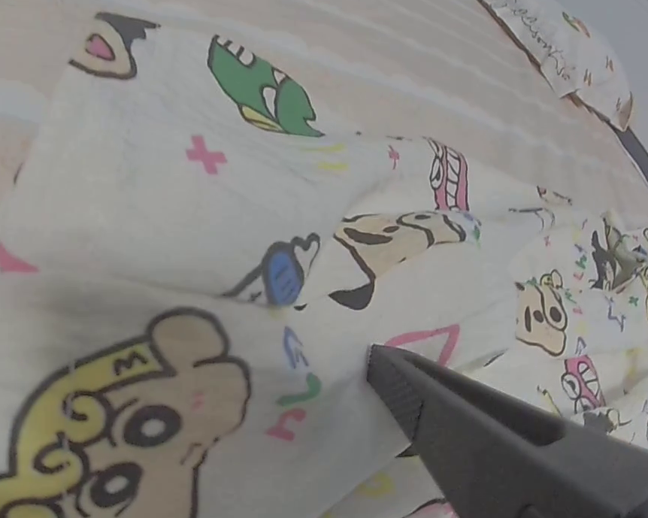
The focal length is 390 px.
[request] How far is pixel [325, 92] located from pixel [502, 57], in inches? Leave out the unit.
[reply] 16.5
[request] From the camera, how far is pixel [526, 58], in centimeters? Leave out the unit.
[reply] 57.6
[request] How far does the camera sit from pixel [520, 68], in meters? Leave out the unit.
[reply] 0.503
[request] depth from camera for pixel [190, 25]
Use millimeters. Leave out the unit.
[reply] 152
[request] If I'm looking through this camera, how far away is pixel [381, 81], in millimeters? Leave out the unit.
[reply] 219
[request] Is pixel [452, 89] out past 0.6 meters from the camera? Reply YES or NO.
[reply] NO.
